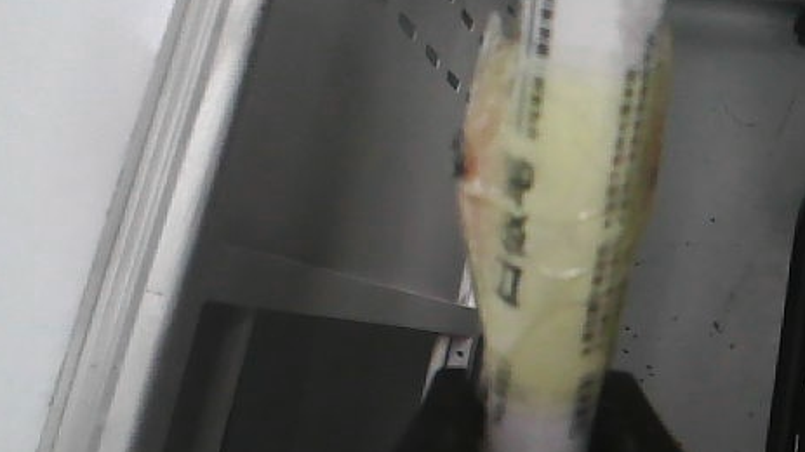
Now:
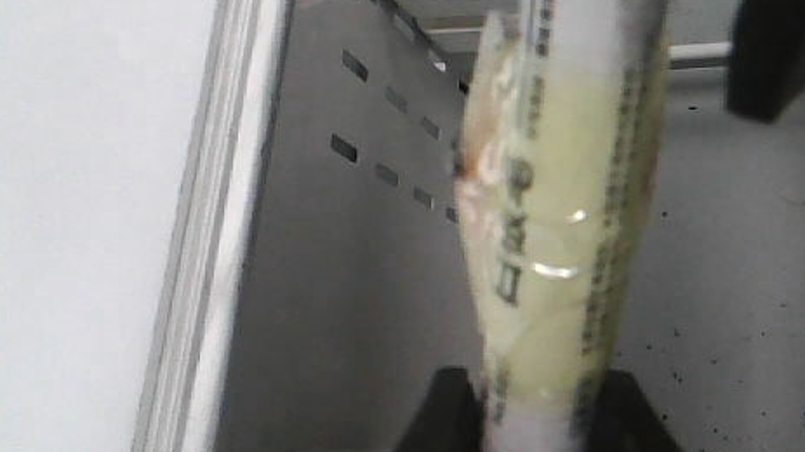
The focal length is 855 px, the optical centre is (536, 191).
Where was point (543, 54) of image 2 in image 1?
moved
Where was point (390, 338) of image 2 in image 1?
[358, 160]
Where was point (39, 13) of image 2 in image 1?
out of view
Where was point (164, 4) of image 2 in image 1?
out of view
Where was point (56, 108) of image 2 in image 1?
out of view
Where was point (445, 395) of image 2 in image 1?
on the gripper
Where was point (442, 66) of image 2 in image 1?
out of view
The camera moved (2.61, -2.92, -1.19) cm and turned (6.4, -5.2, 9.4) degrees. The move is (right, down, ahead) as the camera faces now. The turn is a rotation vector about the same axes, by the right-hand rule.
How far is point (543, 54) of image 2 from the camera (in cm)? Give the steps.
In image 1: it moved, so can't triangulate
Depth ≈ 8.9 cm
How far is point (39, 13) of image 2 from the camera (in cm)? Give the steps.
In image 1: out of view, so can't triangulate
Depth ≈ 22.1 cm
